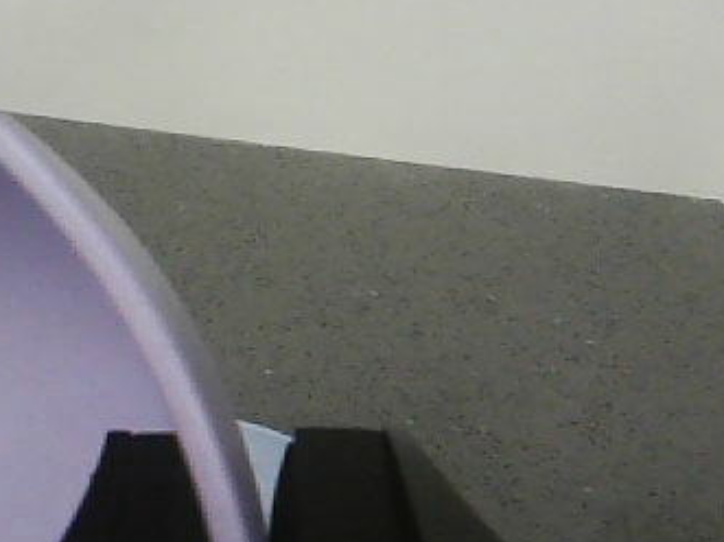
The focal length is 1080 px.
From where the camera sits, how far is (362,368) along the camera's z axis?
512 millimetres

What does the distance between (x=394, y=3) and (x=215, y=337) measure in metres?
0.230

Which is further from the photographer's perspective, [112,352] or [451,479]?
[451,479]

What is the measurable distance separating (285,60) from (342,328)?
201mm

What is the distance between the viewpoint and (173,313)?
3.74 inches

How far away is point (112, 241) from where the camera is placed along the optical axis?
3.72 inches

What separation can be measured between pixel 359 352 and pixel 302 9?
22.7cm

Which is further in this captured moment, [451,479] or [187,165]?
[187,165]

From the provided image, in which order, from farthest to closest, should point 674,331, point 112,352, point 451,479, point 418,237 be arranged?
1. point 418,237
2. point 674,331
3. point 451,479
4. point 112,352

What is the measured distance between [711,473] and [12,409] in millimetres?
385

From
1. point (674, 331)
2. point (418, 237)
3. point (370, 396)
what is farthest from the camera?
point (418, 237)

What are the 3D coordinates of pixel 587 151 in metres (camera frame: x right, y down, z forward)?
(0.132, -0.071, 0.655)

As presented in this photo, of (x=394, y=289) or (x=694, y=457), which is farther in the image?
(x=394, y=289)

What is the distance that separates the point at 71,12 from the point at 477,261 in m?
0.299

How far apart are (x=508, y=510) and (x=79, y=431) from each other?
0.327m

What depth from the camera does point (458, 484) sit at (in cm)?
45.6

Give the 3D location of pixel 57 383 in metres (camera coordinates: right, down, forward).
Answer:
(-0.040, 0.015, 0.142)

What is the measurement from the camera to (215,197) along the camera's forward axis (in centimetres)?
63.1

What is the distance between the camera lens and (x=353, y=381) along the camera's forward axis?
50.4 cm

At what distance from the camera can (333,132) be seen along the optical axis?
26.64 inches

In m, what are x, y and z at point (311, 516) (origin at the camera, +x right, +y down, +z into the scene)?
(-0.005, 0.022, 0.097)

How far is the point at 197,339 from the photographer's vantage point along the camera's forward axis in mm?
98

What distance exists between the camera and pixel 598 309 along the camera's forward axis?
0.562 m
